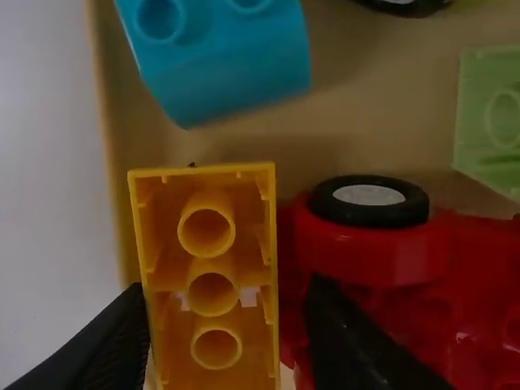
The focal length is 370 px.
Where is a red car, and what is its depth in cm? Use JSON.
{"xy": [390, 264], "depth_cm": 7.5}
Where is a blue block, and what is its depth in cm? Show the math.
Position in the image: (220, 50)
Edge pixels: (134, 57), (301, 8)
Size in the image = sqrt((301 - 134)**2 + (57 - 8)**2) = 174 px
Actual size ~ 3.2 cm
Distance from the camera = focal length * actual size / size in the image = 370 * 3.2 / 174 = 6.8 cm
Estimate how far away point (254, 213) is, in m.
0.09
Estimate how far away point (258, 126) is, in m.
0.10
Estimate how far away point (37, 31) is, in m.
0.10
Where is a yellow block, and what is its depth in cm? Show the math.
Position in the image: (239, 268)
Edge pixels: (143, 281), (275, 276)
Size in the image = sqrt((275 - 143)**2 + (281 - 276)**2) = 132 px
Actual size ~ 2.9 cm
Distance from the camera = focal length * actual size / size in the image = 370 * 2.9 / 132 = 8.1 cm
